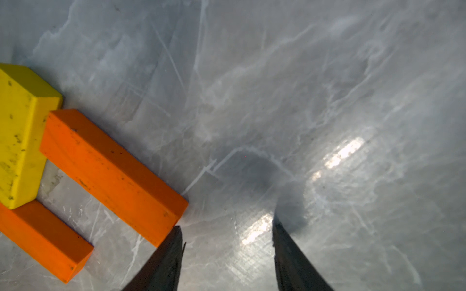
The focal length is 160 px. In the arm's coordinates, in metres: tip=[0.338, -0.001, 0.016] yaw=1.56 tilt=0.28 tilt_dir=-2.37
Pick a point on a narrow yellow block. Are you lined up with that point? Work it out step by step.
Narrow yellow block: pixel (42, 101)
Where the gripper would land: (231, 225)
Error right in the image ≈ -0.106 m
Error up in the image ≈ 0.070 m
Image right, in the arm's axes = (cos(yaw), sin(yaw)) = (cos(1.56), sin(1.56)) = (0.011, 1.000)
Image up, in the arm's axes = (-sin(yaw), cos(yaw)) = (-1.000, 0.011)
Move = error right * image right + error up * image up = -0.106 * (0.011, 1.000) + 0.070 * (-1.000, 0.011) = (-0.071, -0.105) m
Target = tip + move = (0.338, -0.001) + (-0.071, -0.105) = (0.267, -0.106) m
Distance to move = sqrt((-0.071)^2 + (-0.105)^2) = 0.127 m
Lined up (within 0.02 m)? 0.127 >= 0.02, so no
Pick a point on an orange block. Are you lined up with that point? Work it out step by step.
Orange block: pixel (76, 146)
Where the gripper would land: (231, 225)
Error right in the image ≈ -0.086 m
Error up in the image ≈ 0.047 m
Image right, in the arm's axes = (cos(yaw), sin(yaw)) = (cos(1.56), sin(1.56)) = (0.011, 1.000)
Image up, in the arm's axes = (-sin(yaw), cos(yaw)) = (-1.000, 0.011)
Move = error right * image right + error up * image up = -0.086 * (0.011, 1.000) + 0.047 * (-1.000, 0.011) = (-0.048, -0.085) m
Target = tip + move = (0.338, -0.001) + (-0.048, -0.085) = (0.290, -0.086) m
Distance to move = sqrt((-0.048)^2 + (-0.085)^2) = 0.098 m
Lined up (within 0.02 m)? 0.098 >= 0.02, so no
